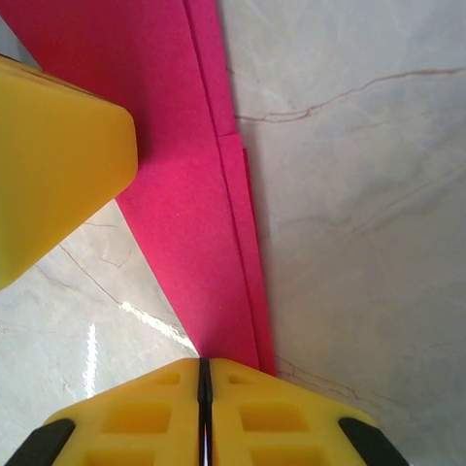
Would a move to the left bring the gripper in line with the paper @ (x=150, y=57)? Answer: yep
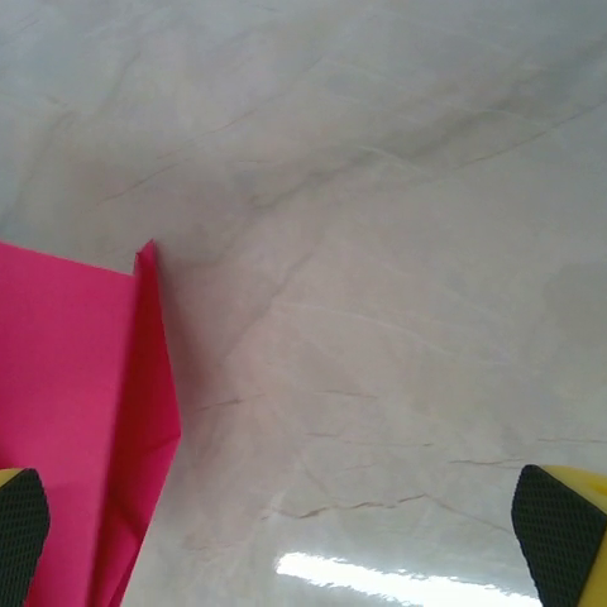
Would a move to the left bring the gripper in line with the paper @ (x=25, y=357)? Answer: yep
